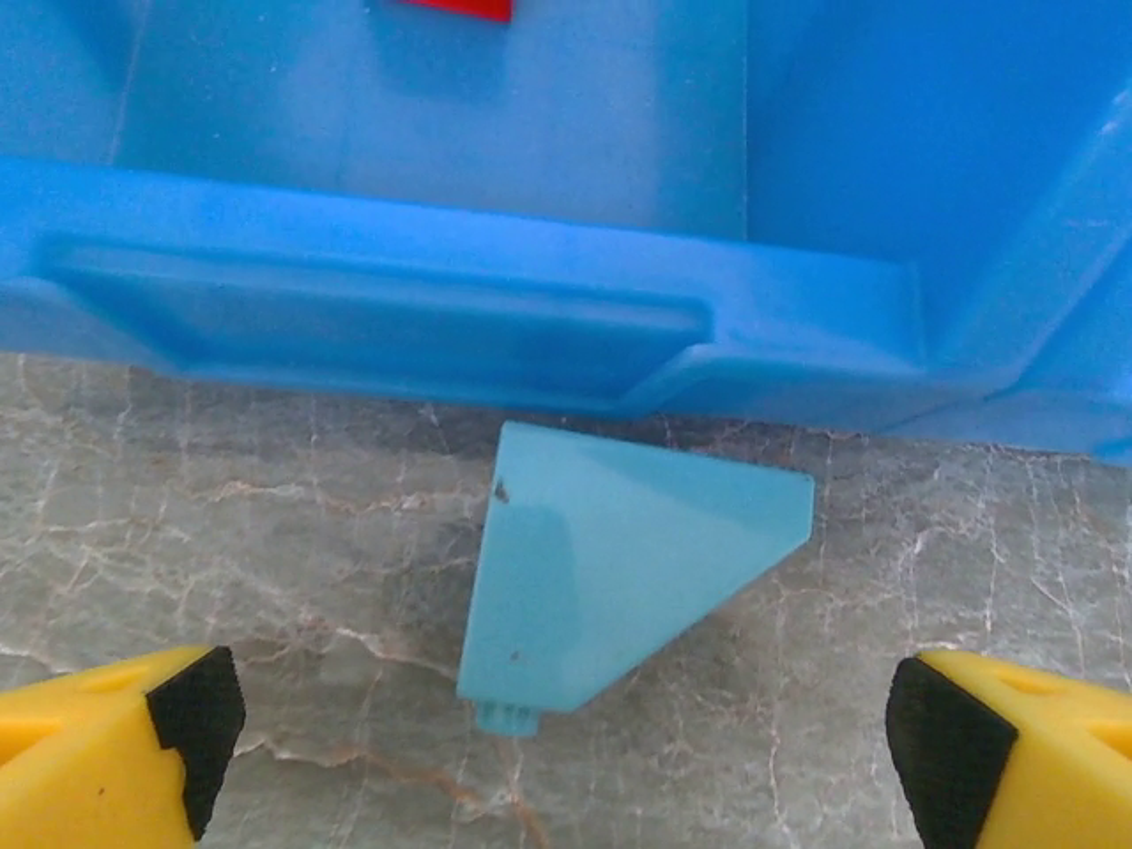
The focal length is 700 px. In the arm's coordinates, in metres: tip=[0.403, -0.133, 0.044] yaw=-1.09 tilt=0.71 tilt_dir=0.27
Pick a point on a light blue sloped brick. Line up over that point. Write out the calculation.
Light blue sloped brick: at (619, 573)
Where the gripper would land: (566, 683)
Gap right in the picture ≈ 0.008 m
Gap up in the picture ≈ 0.015 m
Picture right, in the arm's axes = (cos(yaw), sin(yaw)) = (cos(-1.09), sin(-1.09)) = (0.462, -0.887)
Picture up, in the arm's axes = (-sin(yaw), cos(yaw)) = (0.887, 0.462)
Move = gap right × picture right + gap up × picture up = 0.008 × (0.462, -0.887) + 0.015 × (0.887, 0.462) = (0.017, 0.000) m
New position = tip + move = (0.403, -0.133) + (0.017, 0.000) = (0.420, -0.133) m
Distance to move = √(0.017² + 0.000²) = 0.017 m
Lined up before the move (within 0.02 m)? 0.017 < 0.02, so yes
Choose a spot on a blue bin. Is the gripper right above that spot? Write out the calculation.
Blue bin: at (356, 301)
Where the gripper would land: (566, 683)
Gap right in the picture ≈ -0.028 m
Gap up in the picture ≈ 0.045 m
Picture right, in the arm's axes = (cos(yaw), sin(yaw)) = (cos(-1.09), sin(-1.09)) = (0.462, -0.887)
Picture up, in the arm's axes = (-sin(yaw), cos(yaw)) = (0.887, 0.462)
Move = gap right × picture right + gap up × picture up = -0.028 × (0.462, -0.887) + 0.045 × (0.887, 0.462) = (0.027, 0.046) m
New position = tip + move = (0.403, -0.133) + (0.027, 0.046) = (0.430, -0.087) m
Distance to move = √(0.027² + 0.046²) = 0.053 m
Lined up (within 0.02 m)? 0.053 ≥ 0.02, so no
